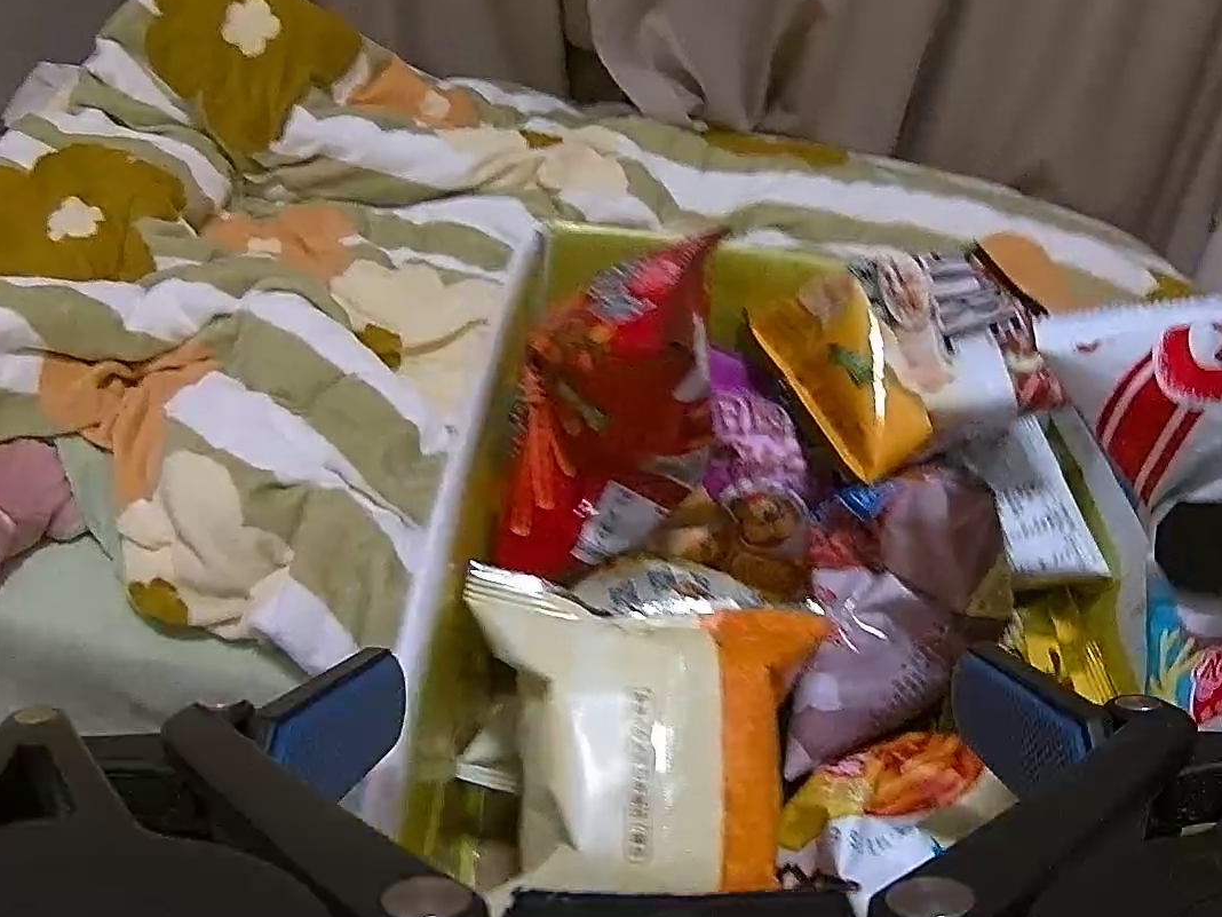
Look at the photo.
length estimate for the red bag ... 9.7 cm
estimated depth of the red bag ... 25.4 cm
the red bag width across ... 5.9 cm
